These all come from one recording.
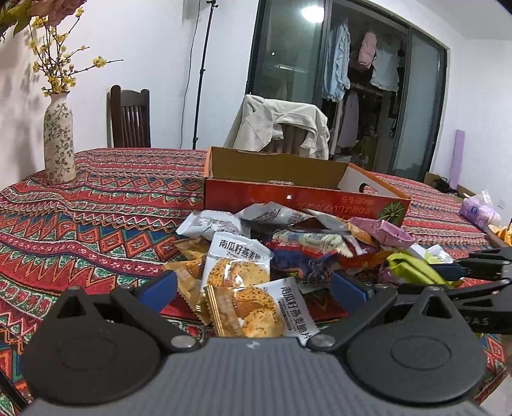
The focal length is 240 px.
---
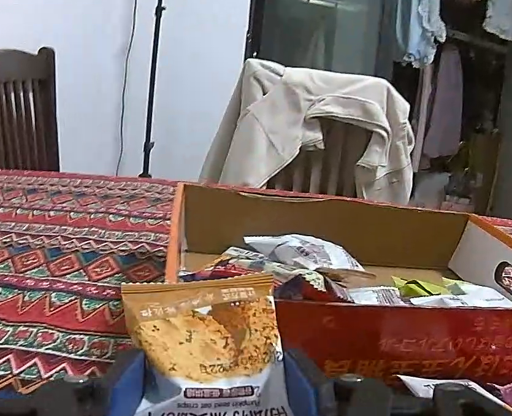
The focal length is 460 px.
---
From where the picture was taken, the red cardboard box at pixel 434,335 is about 0.249 metres away.
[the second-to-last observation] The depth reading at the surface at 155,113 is 1.259 metres.
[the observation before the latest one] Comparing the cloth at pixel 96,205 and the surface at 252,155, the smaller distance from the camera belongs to the cloth at pixel 96,205.
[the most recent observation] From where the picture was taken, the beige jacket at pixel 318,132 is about 1.278 metres away.
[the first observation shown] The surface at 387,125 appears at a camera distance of 3.394 metres.
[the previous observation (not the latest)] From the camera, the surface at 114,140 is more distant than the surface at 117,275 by 0.593 metres.
